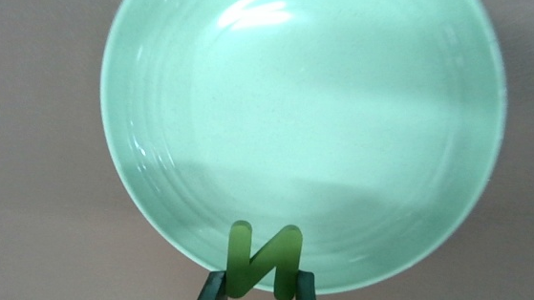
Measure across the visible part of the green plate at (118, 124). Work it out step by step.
True size ≈ 19.8 cm
Opposite edges: (101, 113), (504, 113)
Apparent size = 504 - 101 = 403 px
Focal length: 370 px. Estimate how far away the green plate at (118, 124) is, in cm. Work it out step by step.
Depth = focal length × true size / apparent size = 370 × 19.8 / 403 = 18.2 cm
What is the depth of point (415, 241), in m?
0.205
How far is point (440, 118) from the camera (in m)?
0.191
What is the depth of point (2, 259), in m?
0.281
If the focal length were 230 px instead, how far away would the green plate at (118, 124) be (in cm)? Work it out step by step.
Depth = focal length × true size / apparent size = 230 × 19.8 / 403 = 11.3 cm
